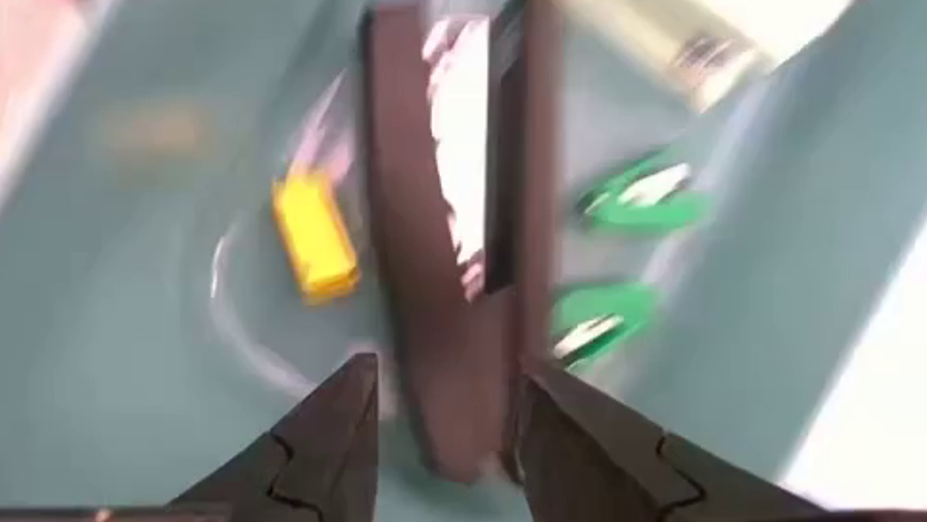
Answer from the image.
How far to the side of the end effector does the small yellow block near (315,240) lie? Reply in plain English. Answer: The horizontal offset in the image from the tool tip to the small yellow block near (315,240) is 3.0 centimetres to the left.
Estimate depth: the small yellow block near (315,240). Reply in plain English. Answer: The camera is separated from the small yellow block near (315,240) by 18.3 centimetres.
